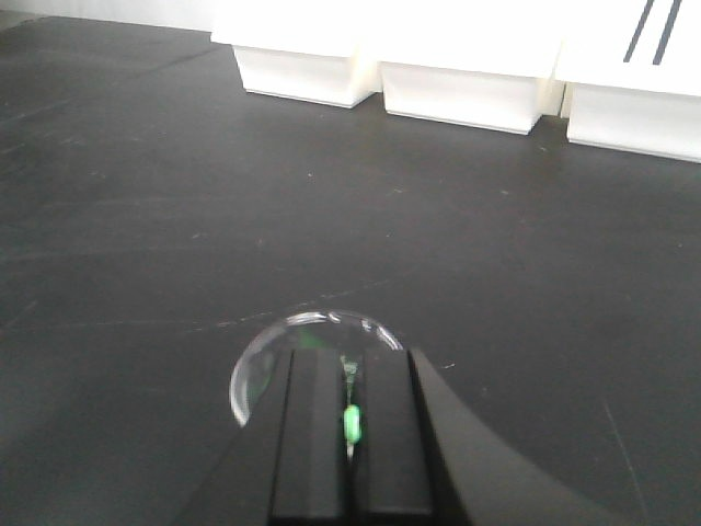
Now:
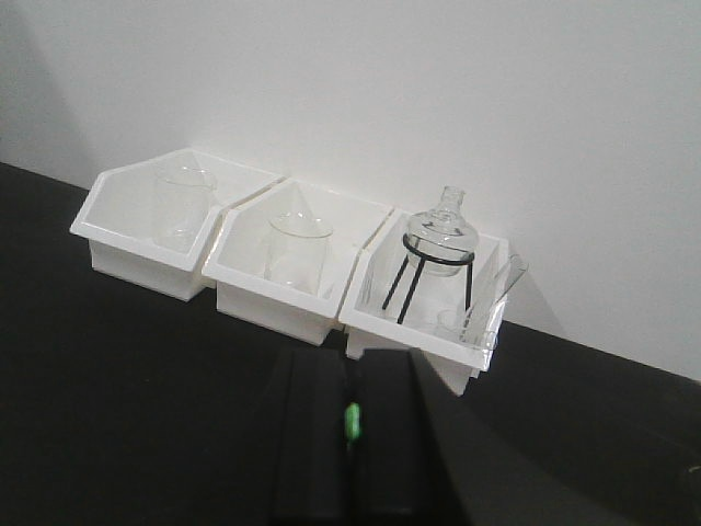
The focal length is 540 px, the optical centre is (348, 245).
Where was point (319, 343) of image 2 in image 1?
[527, 130]
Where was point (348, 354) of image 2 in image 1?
[573, 138]
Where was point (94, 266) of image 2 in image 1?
[247, 87]
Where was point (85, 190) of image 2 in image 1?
hidden
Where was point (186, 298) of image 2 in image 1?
[350, 104]
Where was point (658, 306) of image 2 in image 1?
out of view
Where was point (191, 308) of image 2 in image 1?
[356, 113]
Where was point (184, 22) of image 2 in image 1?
out of view
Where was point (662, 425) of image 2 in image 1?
out of view
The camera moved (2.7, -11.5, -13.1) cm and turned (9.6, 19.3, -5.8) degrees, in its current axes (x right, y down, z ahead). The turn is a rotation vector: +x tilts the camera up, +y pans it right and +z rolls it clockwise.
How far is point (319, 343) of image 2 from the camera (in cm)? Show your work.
Match in image 1: (527, 130)
Lens distortion: small
With the camera's turn undone = (527, 130) rotated by (-9.6, -19.3, 5.8) degrees = (343, 235)
Parallax in y = 235 - 343 = -108 px
Pixels from centre = 235 - 245 = -10 px
Depth = (focal length * move down - pixels from centre * move ahead) / parallax = (540 * (-11.5) - (-10) * (-13.1)) / (-108) = (-6210 - 131) / (-108) = -6341 / (-108) = 58.7 cm
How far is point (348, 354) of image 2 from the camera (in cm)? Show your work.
Match in image 1: (573, 138)
Lens distortion: small
With the camera's turn undone = (573, 138) rotated by (-9.6, -19.3, 5.8) degrees = (382, 247)
Parallax in y = 247 - 354 = -107 px
Pixels from centre = 247 - 245 = 2 px
Depth = (focal length * move down - pixels from centre * move ahead) / parallax = (540 * (-11.5) - 2 * (-13.1)) / (-107) = (-6210 - (-26.2)) / (-107) = -6183.8 / (-107) = 57.8 cm
